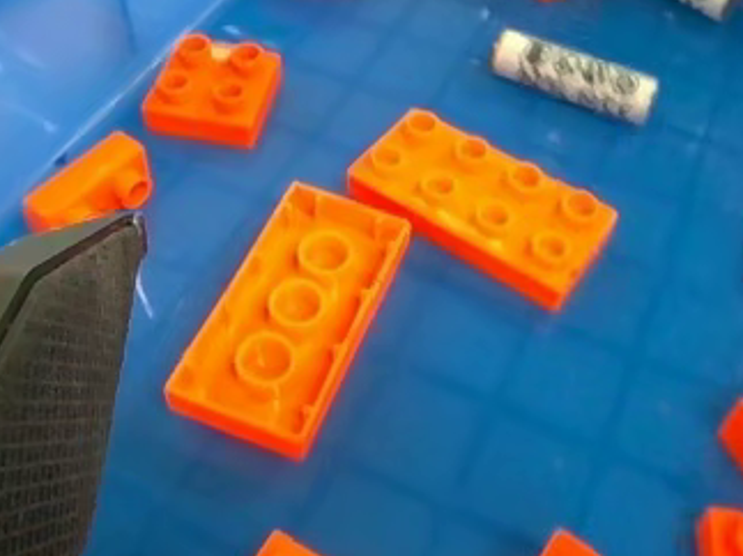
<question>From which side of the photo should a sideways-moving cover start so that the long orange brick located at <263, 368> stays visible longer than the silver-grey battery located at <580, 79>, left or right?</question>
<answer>right</answer>
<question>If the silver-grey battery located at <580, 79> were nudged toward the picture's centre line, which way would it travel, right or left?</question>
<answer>left</answer>
